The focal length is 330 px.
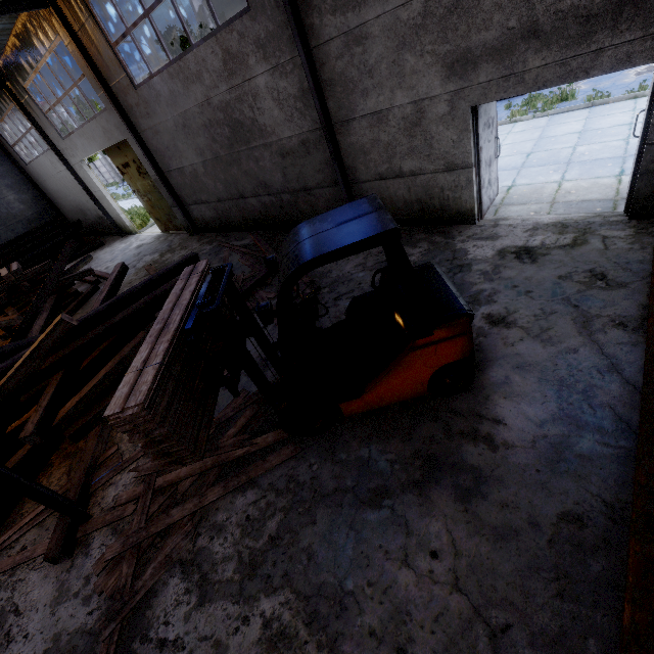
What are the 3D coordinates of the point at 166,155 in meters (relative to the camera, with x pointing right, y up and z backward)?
(-5.59, 5.95, -11.36)

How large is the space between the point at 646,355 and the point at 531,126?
10.00 metres

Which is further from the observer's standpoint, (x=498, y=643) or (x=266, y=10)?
(x=266, y=10)

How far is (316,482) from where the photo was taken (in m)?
3.89

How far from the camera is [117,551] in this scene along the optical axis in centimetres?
396

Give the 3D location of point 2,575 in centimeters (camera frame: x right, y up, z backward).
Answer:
(-437, -335, -441)

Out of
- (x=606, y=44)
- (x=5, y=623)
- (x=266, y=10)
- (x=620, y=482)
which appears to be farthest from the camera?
(x=266, y=10)

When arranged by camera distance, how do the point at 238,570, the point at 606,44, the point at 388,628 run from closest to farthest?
the point at 388,628 < the point at 238,570 < the point at 606,44

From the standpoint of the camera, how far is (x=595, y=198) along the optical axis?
6.37 m

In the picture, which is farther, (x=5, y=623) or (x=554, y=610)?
(x=5, y=623)

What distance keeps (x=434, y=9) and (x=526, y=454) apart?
6.41m

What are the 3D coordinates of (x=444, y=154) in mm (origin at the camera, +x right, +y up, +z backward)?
(2275, 3349, -6359)

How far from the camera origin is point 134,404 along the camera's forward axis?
2.74 metres

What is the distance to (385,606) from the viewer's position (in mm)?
2846

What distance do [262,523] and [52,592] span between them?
9.17ft

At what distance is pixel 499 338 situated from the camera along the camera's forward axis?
4547mm

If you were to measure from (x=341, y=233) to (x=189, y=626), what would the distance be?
4140 millimetres

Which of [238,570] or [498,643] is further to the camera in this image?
[238,570]

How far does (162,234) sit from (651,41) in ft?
54.8

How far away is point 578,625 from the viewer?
94.5 inches

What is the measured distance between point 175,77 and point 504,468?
37.4 ft

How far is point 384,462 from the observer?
380 centimetres

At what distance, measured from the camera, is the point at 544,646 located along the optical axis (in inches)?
93.9
